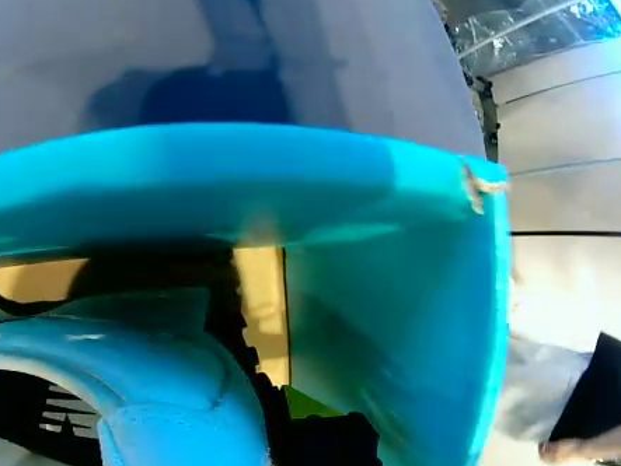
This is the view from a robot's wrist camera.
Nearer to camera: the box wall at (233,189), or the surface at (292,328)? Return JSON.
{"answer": "box wall at (233,189)"}

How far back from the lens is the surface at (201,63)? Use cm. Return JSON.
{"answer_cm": 16.9}

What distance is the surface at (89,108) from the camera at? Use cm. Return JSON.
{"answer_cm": 13.9}

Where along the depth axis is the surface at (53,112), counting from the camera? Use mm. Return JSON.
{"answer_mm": 128}

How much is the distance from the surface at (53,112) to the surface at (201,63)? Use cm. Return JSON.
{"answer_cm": 10.5}

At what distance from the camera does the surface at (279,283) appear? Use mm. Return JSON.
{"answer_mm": 174}

